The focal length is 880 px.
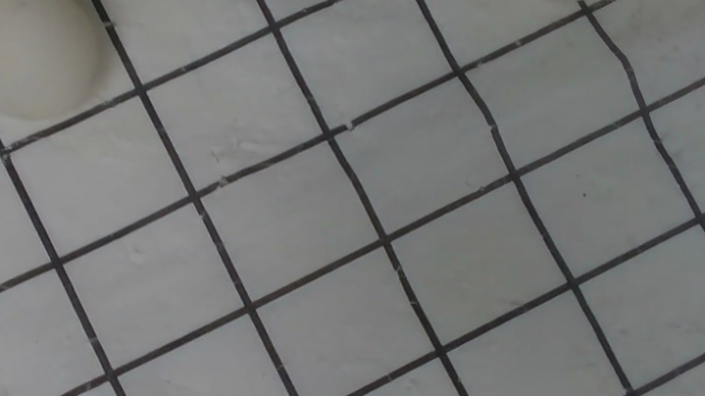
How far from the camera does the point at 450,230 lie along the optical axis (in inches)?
11.11

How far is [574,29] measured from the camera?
30.0 cm

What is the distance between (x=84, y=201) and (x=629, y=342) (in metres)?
0.175

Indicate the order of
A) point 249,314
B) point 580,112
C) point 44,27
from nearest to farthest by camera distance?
point 44,27
point 249,314
point 580,112

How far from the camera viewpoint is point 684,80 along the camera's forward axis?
0.990 feet

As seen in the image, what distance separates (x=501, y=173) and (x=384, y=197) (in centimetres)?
3.8

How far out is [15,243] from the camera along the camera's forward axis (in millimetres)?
263

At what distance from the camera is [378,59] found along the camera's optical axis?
0.951 feet

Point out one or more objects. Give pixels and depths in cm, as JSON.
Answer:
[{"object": "printed ball", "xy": [30, 46], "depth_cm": 24.3}]

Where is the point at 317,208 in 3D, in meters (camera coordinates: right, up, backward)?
(-0.011, -0.003, -0.278)

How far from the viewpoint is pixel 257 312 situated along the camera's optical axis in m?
0.269

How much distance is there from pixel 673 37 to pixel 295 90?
124 millimetres

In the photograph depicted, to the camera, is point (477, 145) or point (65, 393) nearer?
point (65, 393)

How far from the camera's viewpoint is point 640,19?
30.4cm

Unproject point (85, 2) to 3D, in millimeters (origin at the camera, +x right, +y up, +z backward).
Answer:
(-85, 62, -281)

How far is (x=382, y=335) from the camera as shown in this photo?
10.75 inches

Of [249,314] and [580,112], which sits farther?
[580,112]

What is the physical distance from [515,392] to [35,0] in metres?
0.183
